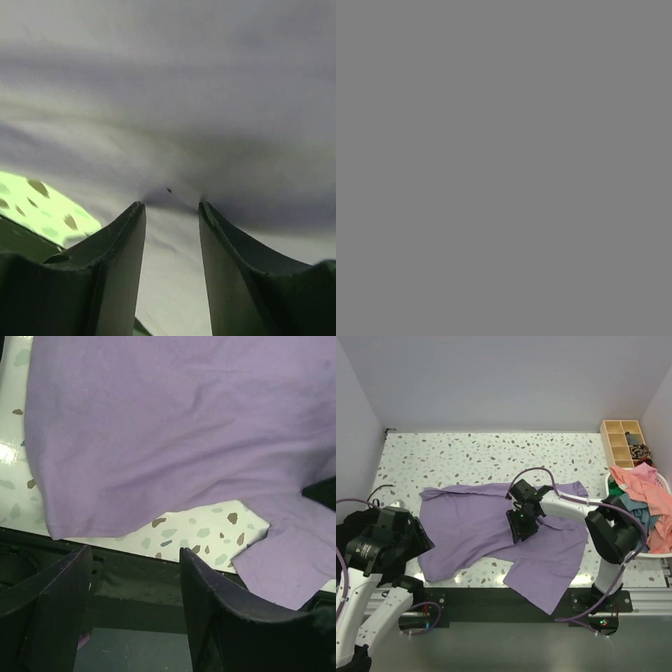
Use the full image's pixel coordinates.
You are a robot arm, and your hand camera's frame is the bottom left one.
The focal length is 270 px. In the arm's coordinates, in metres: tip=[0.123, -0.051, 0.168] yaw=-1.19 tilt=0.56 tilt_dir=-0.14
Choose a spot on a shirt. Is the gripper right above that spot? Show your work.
Shirt: pixel (188, 427)
Where the gripper would land: (95, 477)
Gap right in the image: about 0.107 m
Gap up in the image: about 0.050 m
Image right, in the arm's axes = (cos(yaw), sin(yaw)) = (cos(-1.19), sin(-1.19)) = (0.372, -0.928)
Image up, in the arm's axes = (-sin(yaw), cos(yaw)) = (0.928, 0.372)
Move = gap right * image right + gap up * image up = 0.107 * (0.372, -0.928) + 0.050 * (0.928, 0.372) = (0.086, -0.081) m
Target = tip + move = (0.123, -0.051) + (0.086, -0.081) = (0.209, -0.132) m
Length of the move = sqrt(0.086^2 + (-0.081)^2) = 0.118 m
Lined up (within 0.02 m)? 0.118 >= 0.02, so no
